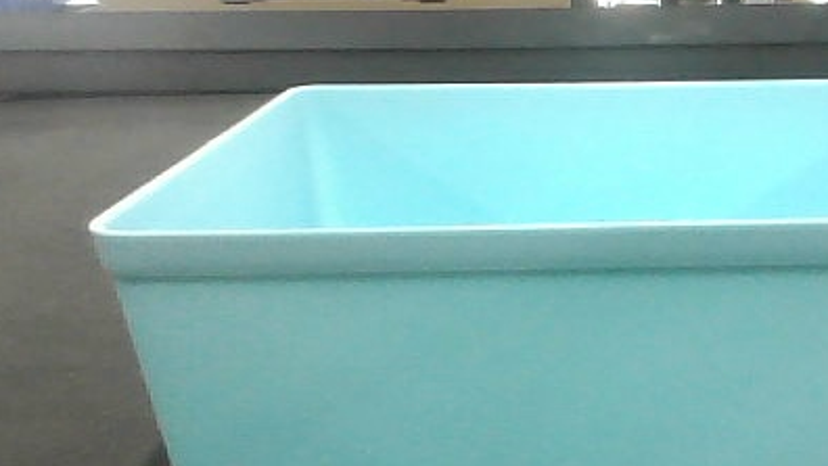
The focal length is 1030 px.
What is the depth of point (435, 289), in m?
0.301
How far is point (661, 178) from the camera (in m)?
0.516
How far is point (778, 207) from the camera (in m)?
0.517
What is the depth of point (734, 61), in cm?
103.0
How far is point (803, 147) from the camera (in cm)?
50.8
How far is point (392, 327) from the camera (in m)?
0.306
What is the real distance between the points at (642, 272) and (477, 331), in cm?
5.2
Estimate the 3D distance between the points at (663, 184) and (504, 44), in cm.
57.7
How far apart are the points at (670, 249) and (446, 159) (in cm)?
25.3
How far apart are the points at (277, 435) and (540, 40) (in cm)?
79.5
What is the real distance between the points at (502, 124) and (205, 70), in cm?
68.0
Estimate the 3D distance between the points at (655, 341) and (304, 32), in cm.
85.1
